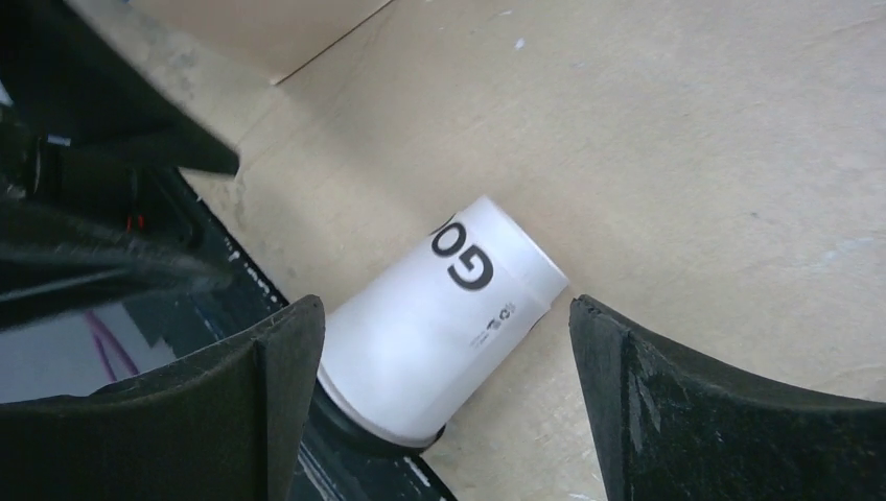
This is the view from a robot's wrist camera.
### How long is it, the cup?
11.4 cm.

### I need the width of the cup.
6.9 cm.

